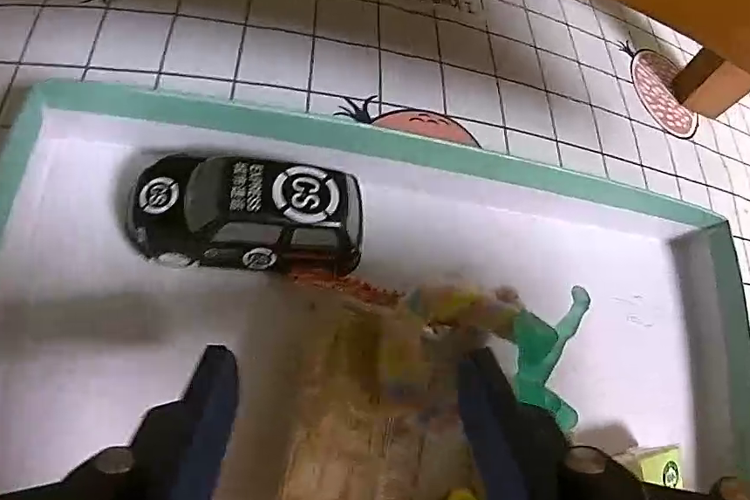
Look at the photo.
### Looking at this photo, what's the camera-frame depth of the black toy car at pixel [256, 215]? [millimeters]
About 153 mm.

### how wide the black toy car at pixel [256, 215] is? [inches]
Roughly 1.3 in.

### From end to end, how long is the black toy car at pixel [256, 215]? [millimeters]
Approximately 71 mm.

